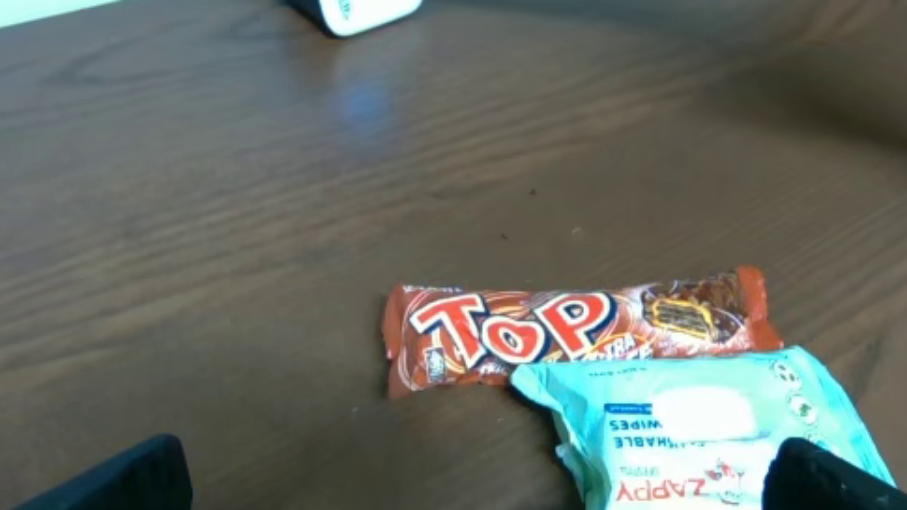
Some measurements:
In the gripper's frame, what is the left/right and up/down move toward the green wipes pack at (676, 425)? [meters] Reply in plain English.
Aligning the claw with the green wipes pack at (676, 425) in the gripper frame takes 0.071 meters right and 0.072 meters down.
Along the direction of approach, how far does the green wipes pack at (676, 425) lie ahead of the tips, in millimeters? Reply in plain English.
Counting only the direction the gripper points, the green wipes pack at (676, 425) is ahead of the jaw tips by 92 millimeters.
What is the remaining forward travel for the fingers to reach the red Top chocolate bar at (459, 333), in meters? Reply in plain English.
In the gripper's forward direction, the gap from the tips to the red Top chocolate bar at (459, 333) measures 0.146 meters.
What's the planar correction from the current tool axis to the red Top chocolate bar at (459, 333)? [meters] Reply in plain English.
In the end effector's frame, pointing the fingers straight at the red Top chocolate bar at (459, 333) calls for a shift of 0.005 meters left and 0.070 meters down.
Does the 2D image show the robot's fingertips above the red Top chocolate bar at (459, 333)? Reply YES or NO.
NO.
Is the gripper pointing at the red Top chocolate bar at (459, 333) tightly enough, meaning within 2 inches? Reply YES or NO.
NO
